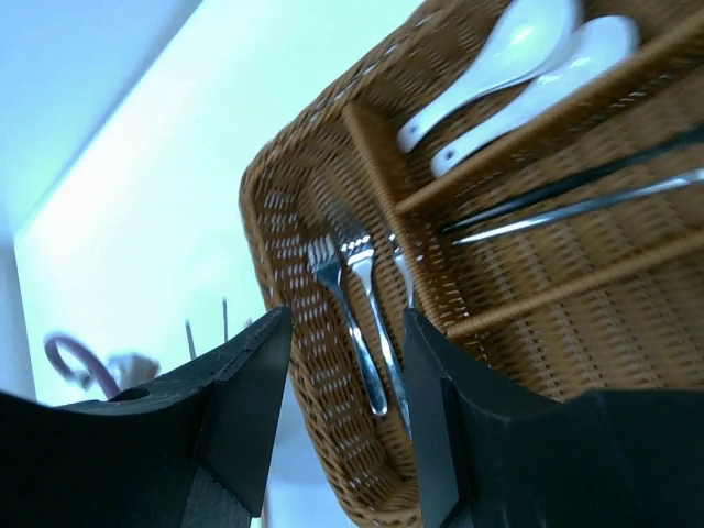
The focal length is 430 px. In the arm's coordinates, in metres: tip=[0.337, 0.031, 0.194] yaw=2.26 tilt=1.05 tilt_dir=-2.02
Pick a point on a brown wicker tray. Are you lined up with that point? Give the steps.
Brown wicker tray: pixel (590, 318)
Going straight down, the gripper lands at: (507, 297)
Error right in the image ≈ 0.049 m
Error up in the image ≈ -0.011 m
Image right, in the arm's axes = (cos(yaw), sin(yaw)) = (cos(2.26), sin(2.26)) = (-0.636, 0.772)
Image up, in the arm's axes = (-sin(yaw), cos(yaw)) = (-0.772, -0.636)
Move = error right * image right + error up * image up = 0.049 * (-0.636, 0.772) + (-0.011) * (-0.772, -0.636) = (-0.023, 0.045) m
New position = tip + move = (0.337, 0.031) + (-0.023, 0.045) = (0.314, 0.076) m
Distance to move = sqrt((-0.023)^2 + 0.045^2) = 0.051 m
Lined up (within 0.02 m)? 0.051 >= 0.02, so no
